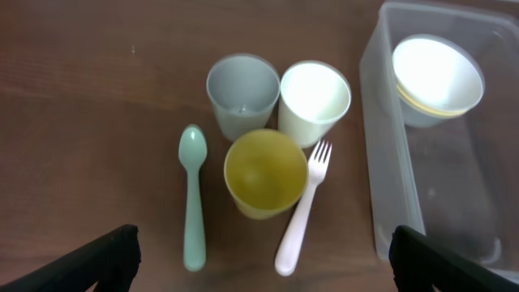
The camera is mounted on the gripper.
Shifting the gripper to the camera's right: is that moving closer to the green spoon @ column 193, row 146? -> no
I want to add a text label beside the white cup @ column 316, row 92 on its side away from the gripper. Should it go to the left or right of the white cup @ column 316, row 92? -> right
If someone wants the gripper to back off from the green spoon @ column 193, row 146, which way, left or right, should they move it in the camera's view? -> right
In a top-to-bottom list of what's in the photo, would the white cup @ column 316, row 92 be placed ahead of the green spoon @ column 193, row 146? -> yes
